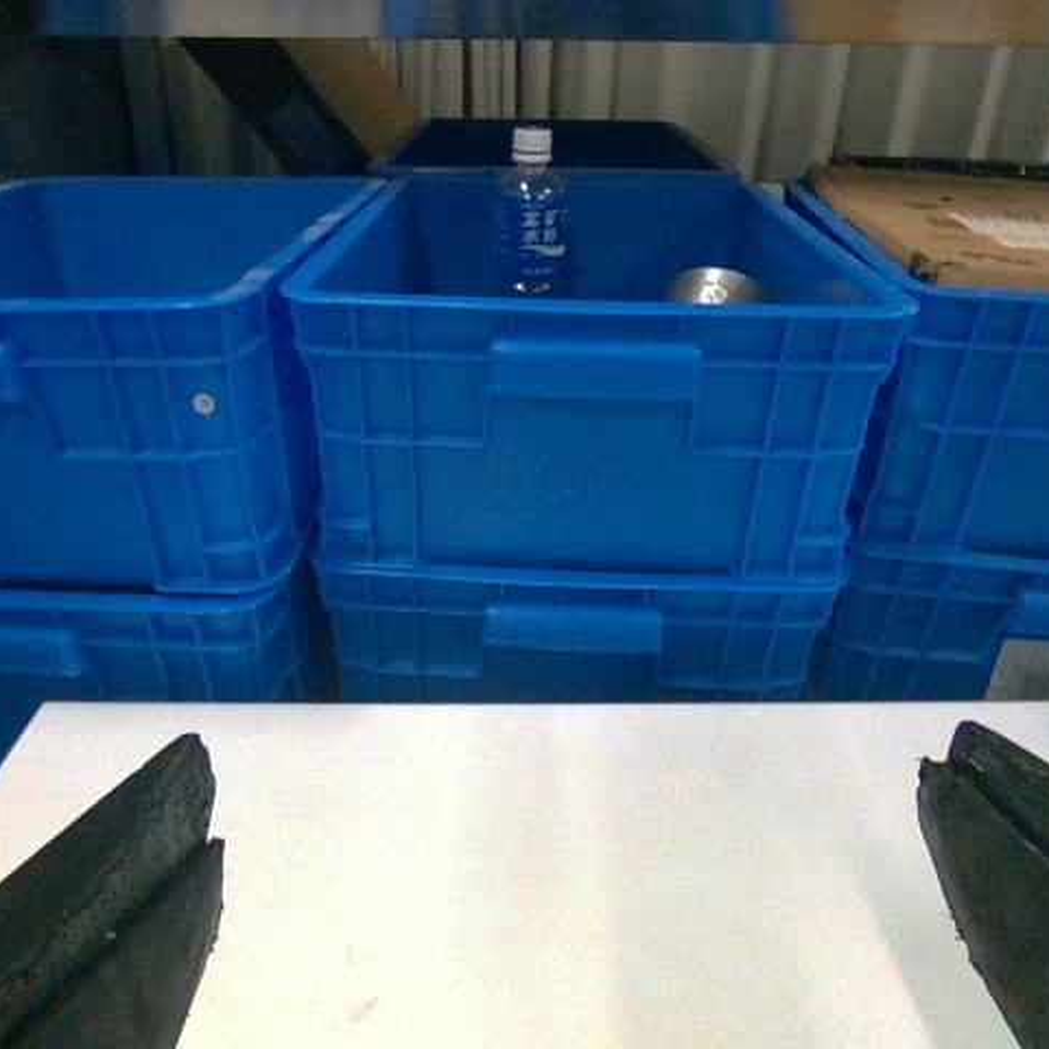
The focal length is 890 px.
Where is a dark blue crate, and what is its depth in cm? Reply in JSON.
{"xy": [610, 427], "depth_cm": 45.8}
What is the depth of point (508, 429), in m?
0.46
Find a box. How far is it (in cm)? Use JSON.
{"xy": [427, 634], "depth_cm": 53.3}
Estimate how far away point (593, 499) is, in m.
0.48
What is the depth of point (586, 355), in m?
0.42
